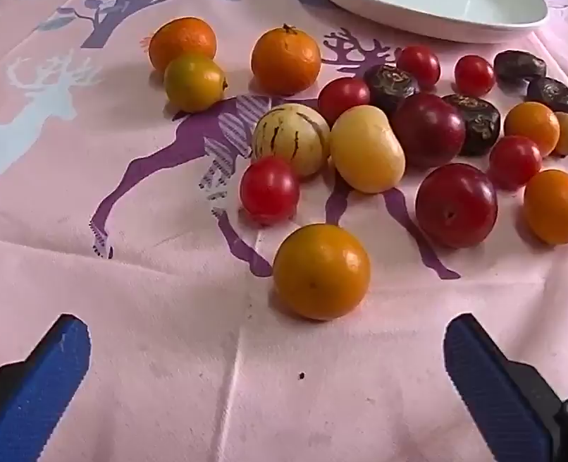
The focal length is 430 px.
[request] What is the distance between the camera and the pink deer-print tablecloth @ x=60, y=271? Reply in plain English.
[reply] The distance between the camera and the pink deer-print tablecloth @ x=60, y=271 comes out to 7 inches.
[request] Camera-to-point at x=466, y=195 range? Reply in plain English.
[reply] The point at x=466, y=195 sits 7 inches from the camera.
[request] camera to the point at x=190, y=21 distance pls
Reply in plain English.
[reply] The distance between the lens and the point at x=190, y=21 is 10 inches.
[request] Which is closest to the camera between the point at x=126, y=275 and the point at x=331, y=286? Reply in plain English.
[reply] Out of the point at x=126, y=275 and the point at x=331, y=286, closest to the camera is the point at x=331, y=286.
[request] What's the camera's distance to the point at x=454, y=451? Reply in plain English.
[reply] The point at x=454, y=451 sits 5 inches from the camera.
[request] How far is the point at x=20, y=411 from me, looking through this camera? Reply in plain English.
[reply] The z-distance from the camera to the point at x=20, y=411 is 3 inches.
